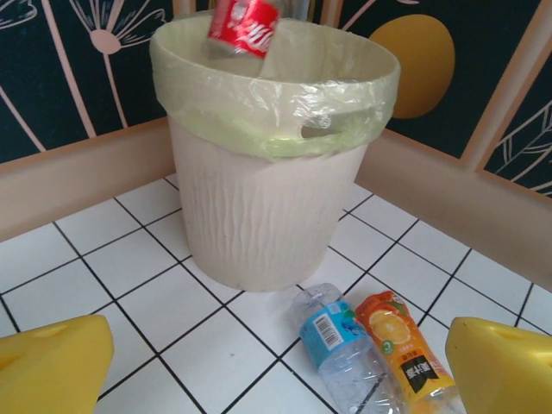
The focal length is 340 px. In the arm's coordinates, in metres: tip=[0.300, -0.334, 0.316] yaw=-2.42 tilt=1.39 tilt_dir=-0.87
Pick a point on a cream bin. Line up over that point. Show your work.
Cream bin: pixel (268, 207)
Spot straight below the gripper: below the picture
Gap right in the picture: about 0.007 m
Gap up in the picture: about 0.235 m
Picture right, in the arm's axes = (cos(yaw), sin(yaw)) = (cos(-2.42), sin(-2.42)) = (-0.751, -0.661)
Picture up, in the arm's axes = (-sin(yaw), cos(yaw)) = (0.661, -0.751)
Move = gap right * picture right + gap up * picture up = 0.007 * (-0.751, -0.661) + 0.235 * (0.661, -0.751) = (0.150, -0.181) m
New position = tip + move = (0.300, -0.334) + (0.150, -0.181) = (0.450, -0.515) m
Distance to move = sqrt(0.150^2 + (-0.181)^2) = 0.235 m
Lined up to begin with (within 0.02 m)? 0.235 >= 0.02, so no
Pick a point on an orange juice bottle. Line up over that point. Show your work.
Orange juice bottle: pixel (401, 345)
Spot straight below the gripper: below the picture
Gap right in the picture: about 0.167 m
Gap up in the picture: about 0.154 m
Picture right, in the arm's axes = (cos(yaw), sin(yaw)) = (cos(-2.42), sin(-2.42)) = (-0.751, -0.661)
Picture up, in the arm's axes = (-sin(yaw), cos(yaw)) = (0.661, -0.751)
Move = gap right * picture right + gap up * picture up = 0.167 * (-0.751, -0.661) + 0.154 * (0.661, -0.751) = (-0.024, -0.226) m
New position = tip + move = (0.300, -0.334) + (-0.024, -0.226) = (0.276, -0.560) m
Distance to move = sqrt((-0.024)^2 + (-0.226)^2) = 0.227 m
Lined up to begin with (within 0.02 m)? 0.227 >= 0.02, so no
